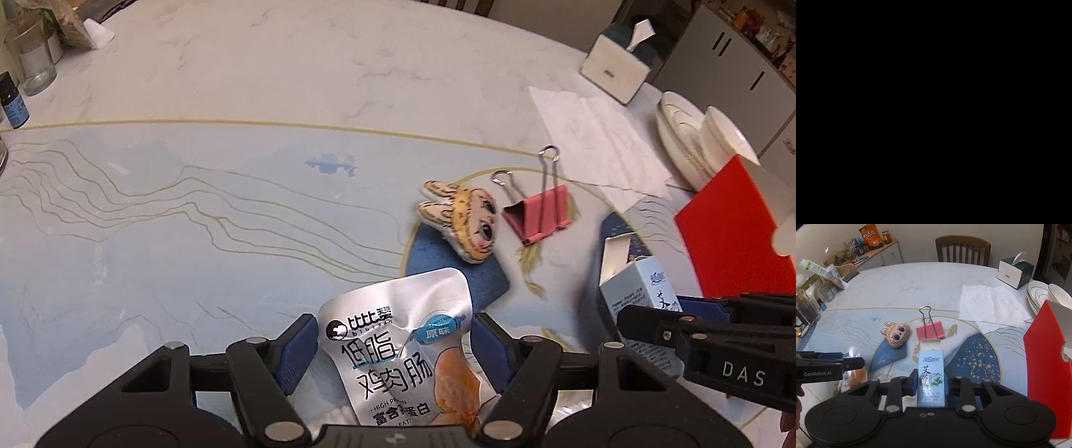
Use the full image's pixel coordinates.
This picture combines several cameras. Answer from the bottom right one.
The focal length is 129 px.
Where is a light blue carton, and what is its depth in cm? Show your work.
Position in the image: (931, 374)
Endpoints: (920, 372), (944, 372)
Apparent size = 944 - 920 = 24 px
Actual size ≈ 2.5 cm
Depth = focal length * actual size / apparent size = 129 * 2.5 / 24 = 13.4 cm
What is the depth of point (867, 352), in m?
0.26
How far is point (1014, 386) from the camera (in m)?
0.18
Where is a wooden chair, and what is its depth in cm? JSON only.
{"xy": [963, 240], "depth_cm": 77.0}
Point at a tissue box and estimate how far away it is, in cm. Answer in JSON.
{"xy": [1015, 272], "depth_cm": 29.1}
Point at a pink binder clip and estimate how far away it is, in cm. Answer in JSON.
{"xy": [930, 329], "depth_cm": 24.5}
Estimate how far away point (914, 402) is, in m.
0.19
